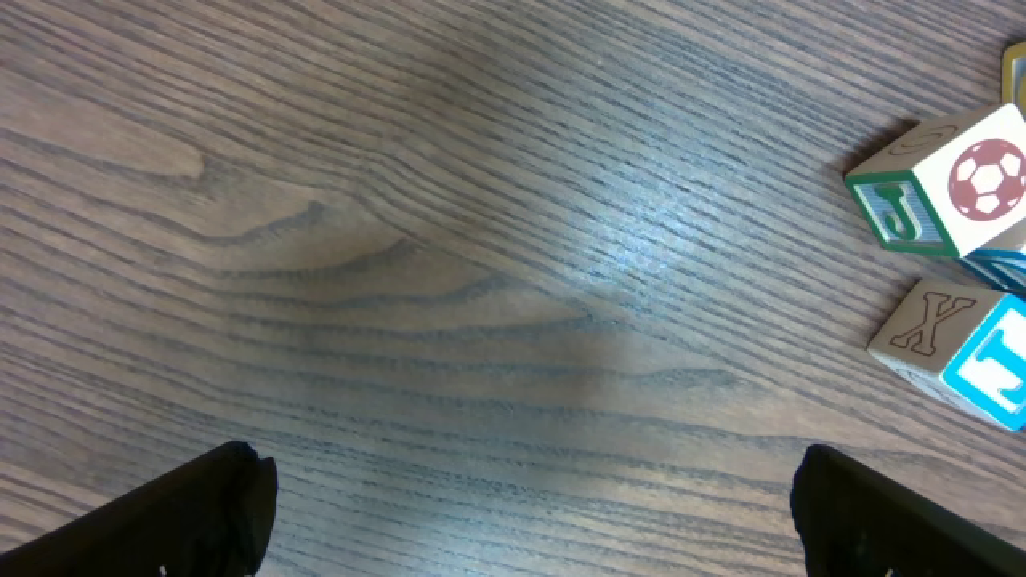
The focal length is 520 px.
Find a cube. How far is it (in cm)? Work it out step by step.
Location: (938, 189)
Edge pixels: (918, 127), (989, 240)
Size in the image = sqrt((989 - 918)^2 + (240 - 127)^2) = 133 px
Physical size ≈ 3.8 cm
Depth = focal length * physical size / size in the image = 520 * 3.8 / 133 = 14.9 cm
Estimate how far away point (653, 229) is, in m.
0.167
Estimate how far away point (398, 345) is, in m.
0.171
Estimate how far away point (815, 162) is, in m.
0.165
